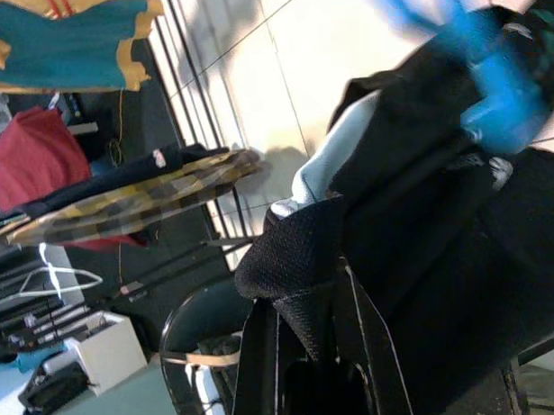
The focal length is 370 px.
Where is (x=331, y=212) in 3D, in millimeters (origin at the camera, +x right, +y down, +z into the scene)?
(10, 1, 72)

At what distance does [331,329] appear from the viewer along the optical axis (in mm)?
71

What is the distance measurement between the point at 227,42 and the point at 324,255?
1269 mm

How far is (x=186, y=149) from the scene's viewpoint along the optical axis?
987 mm

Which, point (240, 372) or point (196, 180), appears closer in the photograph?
point (240, 372)

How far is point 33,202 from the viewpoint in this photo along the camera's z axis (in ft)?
2.590

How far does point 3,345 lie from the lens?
0.771 m

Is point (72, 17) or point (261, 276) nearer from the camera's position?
point (261, 276)

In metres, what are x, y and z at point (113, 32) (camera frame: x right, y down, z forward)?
(-0.438, -0.469, 0.968)

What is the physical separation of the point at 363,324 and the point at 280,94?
1.112 metres

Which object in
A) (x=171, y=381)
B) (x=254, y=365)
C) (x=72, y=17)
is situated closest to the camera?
(x=254, y=365)

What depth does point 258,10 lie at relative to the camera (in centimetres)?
107.4

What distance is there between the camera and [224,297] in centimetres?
63.4

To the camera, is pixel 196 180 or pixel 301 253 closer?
pixel 301 253

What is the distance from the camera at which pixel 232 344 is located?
1.986ft

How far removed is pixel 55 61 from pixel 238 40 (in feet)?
1.741

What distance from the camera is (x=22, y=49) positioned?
2.932ft

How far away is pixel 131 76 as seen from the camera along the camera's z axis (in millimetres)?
1114

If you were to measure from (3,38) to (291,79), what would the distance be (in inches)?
28.35

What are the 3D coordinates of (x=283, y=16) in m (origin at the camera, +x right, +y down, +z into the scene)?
(0.017, -0.542, 1.030)

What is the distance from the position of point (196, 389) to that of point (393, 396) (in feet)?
2.065

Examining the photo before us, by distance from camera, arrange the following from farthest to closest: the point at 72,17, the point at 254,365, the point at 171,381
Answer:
the point at 72,17, the point at 171,381, the point at 254,365
